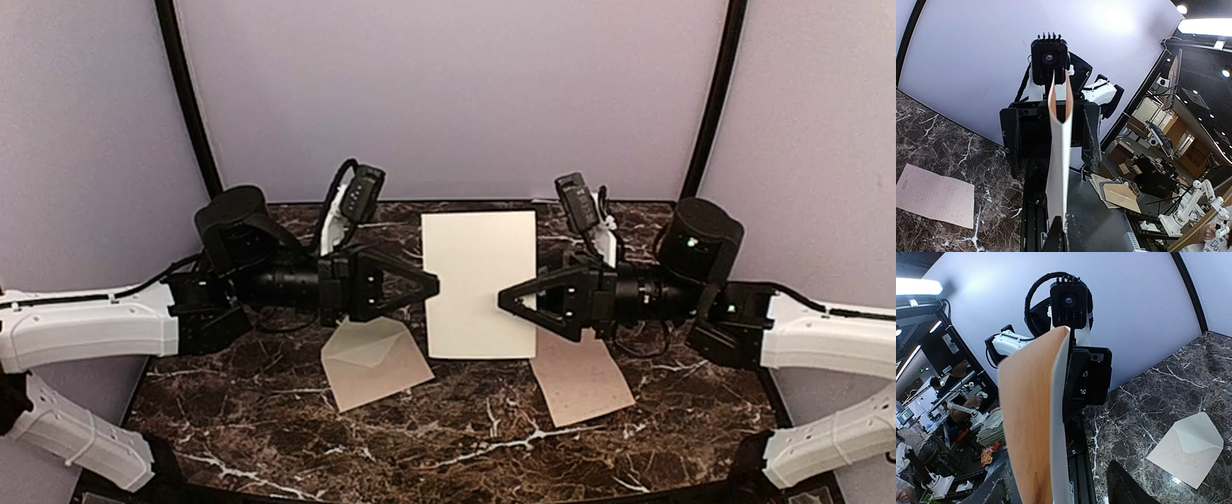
Judging by depth only, is the envelope at column 1190, row 449 nearer to the viewer than the folded letter at column 1035, row 425? Write 1 for yes and 0 for no. Answer: 0
Is it point column 1207, row 383 or point column 1191, row 438 that's closer to the camera? Answer: point column 1191, row 438
What depth would a depth sensor at the camera report for point column 934, row 259? Answer: 2114 millimeters
So which is further, point column 1207, row 356 or point column 998, row 396? Answer: point column 998, row 396
What's the range from the camera to point column 989, row 264? Answer: 582 millimeters
